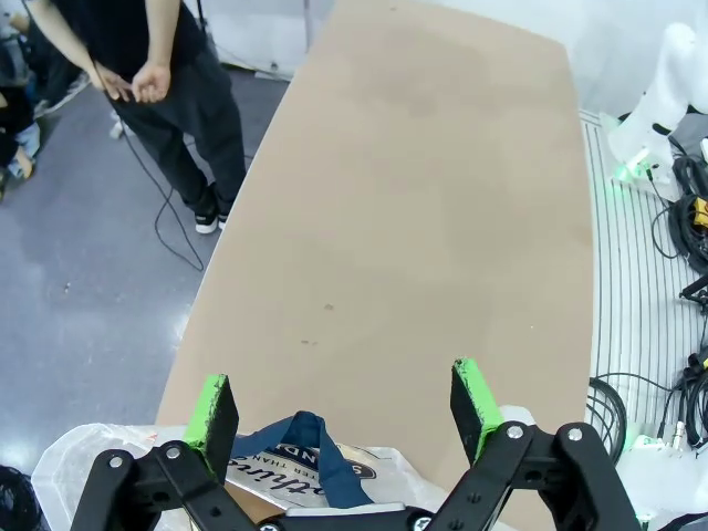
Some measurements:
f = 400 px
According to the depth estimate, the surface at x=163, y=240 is 126.2 centimetres from the camera.
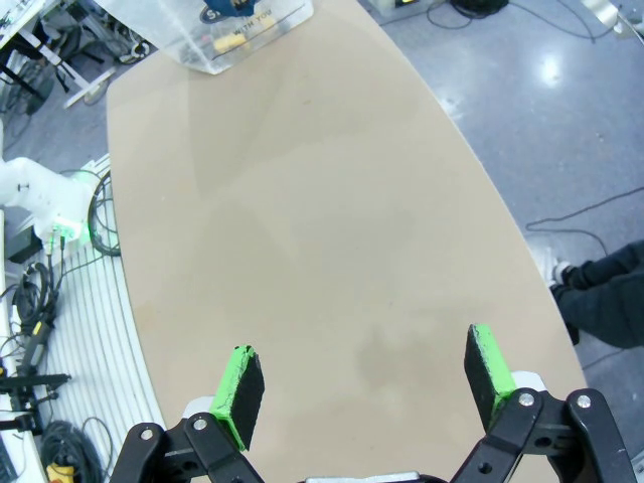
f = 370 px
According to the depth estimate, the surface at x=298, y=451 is 36.0 centimetres from the camera.
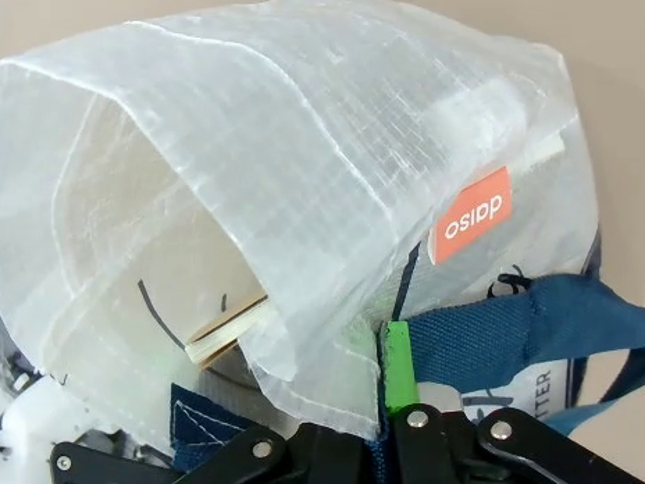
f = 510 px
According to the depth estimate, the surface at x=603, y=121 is 29.6 centimetres from the camera.
